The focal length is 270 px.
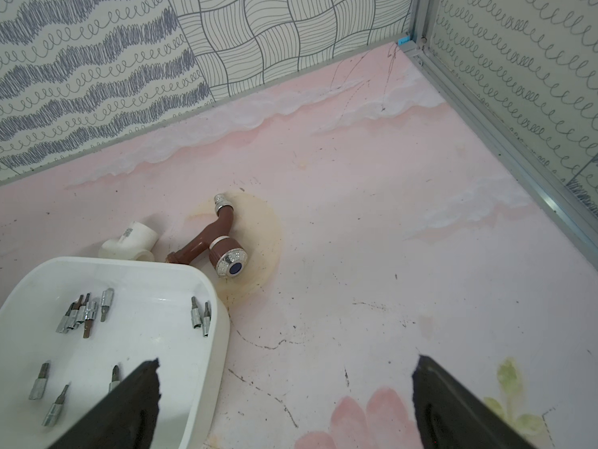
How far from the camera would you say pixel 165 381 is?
0.269m

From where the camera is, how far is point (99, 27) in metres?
0.364

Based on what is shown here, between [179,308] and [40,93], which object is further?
[40,93]

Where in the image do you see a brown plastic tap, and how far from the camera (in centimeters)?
[217, 238], 30.5 centimeters

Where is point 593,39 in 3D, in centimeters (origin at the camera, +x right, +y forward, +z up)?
(28.9, 28.0, 17.0)

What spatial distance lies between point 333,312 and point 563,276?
0.215 m

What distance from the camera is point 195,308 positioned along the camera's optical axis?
292mm

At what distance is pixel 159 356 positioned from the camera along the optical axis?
282 mm

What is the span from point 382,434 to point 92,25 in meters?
0.573

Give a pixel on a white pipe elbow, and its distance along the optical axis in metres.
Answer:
(130, 241), 0.317 metres

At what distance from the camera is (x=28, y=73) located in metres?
0.378

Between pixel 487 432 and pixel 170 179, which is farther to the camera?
pixel 170 179

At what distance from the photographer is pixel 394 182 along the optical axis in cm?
34.3

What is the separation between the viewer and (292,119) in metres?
0.423

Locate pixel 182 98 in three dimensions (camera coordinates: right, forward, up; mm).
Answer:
(-214, 478, 215)

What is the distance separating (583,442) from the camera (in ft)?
0.703

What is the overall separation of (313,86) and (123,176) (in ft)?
1.130

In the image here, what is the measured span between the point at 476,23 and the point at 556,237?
1.008 feet
